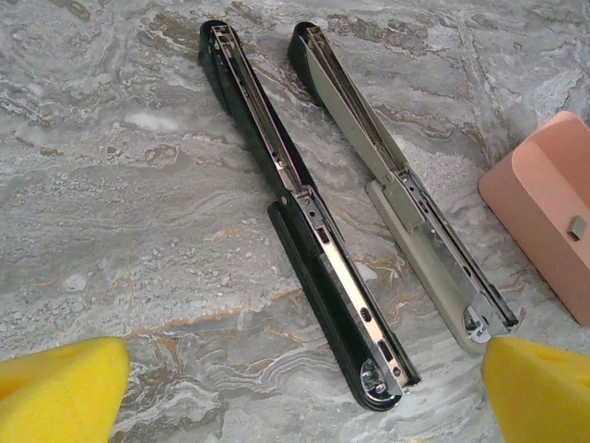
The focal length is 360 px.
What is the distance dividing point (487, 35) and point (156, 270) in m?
0.444

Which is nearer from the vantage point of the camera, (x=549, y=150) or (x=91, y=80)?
(x=91, y=80)

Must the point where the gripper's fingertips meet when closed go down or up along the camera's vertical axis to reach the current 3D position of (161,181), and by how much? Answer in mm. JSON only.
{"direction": "up", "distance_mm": 61}

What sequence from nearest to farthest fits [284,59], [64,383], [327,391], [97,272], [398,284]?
[64,383], [97,272], [327,391], [398,284], [284,59]

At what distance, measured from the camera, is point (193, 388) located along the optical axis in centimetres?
20.1

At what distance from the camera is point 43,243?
7.89 inches

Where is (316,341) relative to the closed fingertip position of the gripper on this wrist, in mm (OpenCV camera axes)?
(10, 42, 141)

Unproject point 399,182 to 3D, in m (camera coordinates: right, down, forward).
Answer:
(0.073, -0.029, 0.263)

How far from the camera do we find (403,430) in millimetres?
233

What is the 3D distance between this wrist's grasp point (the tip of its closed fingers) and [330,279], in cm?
13.7

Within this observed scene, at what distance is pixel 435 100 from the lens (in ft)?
1.153

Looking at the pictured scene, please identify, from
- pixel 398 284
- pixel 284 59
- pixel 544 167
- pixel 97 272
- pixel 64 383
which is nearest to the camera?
pixel 64 383

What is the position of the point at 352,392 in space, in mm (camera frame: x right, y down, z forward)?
(34, 108, 229)

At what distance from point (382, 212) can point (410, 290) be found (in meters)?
0.062

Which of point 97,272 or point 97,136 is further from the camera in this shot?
point 97,136

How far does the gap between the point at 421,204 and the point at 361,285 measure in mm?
84

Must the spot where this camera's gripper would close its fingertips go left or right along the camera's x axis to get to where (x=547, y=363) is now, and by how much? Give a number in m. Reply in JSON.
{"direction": "right", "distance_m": 0.050}

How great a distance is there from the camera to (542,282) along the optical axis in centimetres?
31.9

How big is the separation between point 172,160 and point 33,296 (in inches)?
4.39

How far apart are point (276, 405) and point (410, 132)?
0.248 meters

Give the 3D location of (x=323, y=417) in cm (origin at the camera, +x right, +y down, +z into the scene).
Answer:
(1.4, 11.9, 21.9)

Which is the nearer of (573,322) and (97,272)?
(97,272)

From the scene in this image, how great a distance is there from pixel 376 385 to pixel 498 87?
1.133 feet

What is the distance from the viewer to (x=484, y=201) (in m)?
0.327

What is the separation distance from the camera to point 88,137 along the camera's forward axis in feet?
0.749

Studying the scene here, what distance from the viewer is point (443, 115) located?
348 mm

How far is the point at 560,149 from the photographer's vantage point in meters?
0.362
